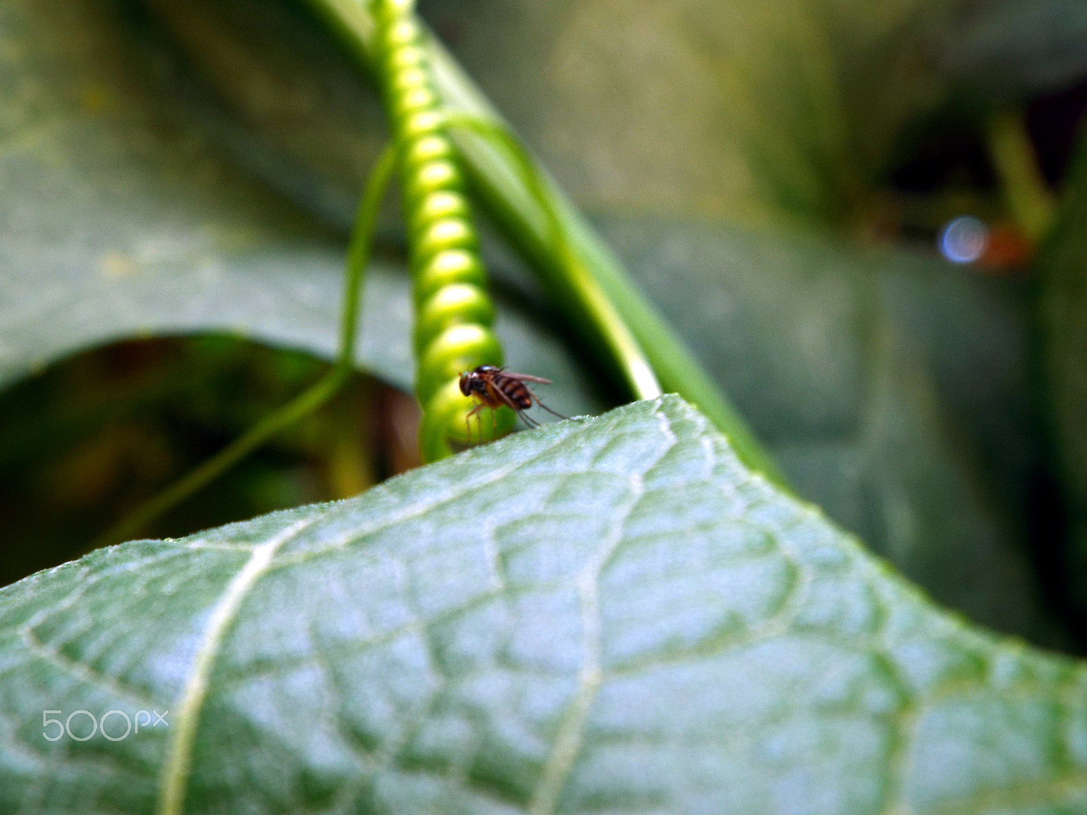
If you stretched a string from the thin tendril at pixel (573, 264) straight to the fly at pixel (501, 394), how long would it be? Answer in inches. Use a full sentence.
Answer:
The vector from the thin tendril at pixel (573, 264) to the fly at pixel (501, 394) has a length of 0.6 inches.
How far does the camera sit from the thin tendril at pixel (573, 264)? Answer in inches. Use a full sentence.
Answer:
The picture puts the thin tendril at pixel (573, 264) at a depth of 3.0 inches.
